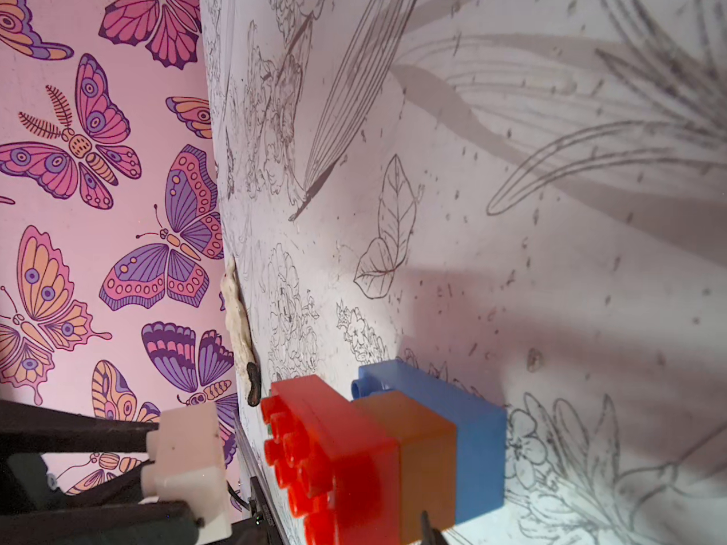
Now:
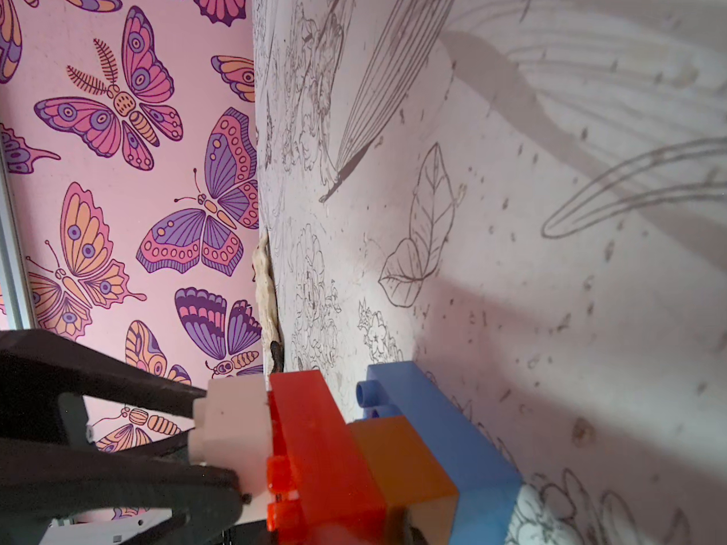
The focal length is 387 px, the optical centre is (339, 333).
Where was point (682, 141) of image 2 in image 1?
[573, 131]
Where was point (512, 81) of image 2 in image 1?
[452, 99]
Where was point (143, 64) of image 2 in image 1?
[97, 107]
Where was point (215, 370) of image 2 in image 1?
[187, 403]
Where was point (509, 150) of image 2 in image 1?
[455, 153]
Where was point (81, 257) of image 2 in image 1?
[40, 301]
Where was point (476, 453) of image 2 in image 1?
[455, 400]
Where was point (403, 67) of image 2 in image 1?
[360, 95]
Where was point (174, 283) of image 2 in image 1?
[140, 318]
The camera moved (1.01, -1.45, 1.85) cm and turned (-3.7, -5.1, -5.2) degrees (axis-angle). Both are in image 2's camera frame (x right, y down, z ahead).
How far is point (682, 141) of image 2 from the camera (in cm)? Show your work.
In image 1: (573, 131)
Lens distortion: small, but non-square pixels can throw off triangulation
Estimated depth ~ 6.2 cm
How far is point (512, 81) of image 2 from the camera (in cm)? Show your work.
In image 1: (452, 99)
Lens distortion: small, but non-square pixels can throw off triangulation
Estimated depth ~ 9.6 cm
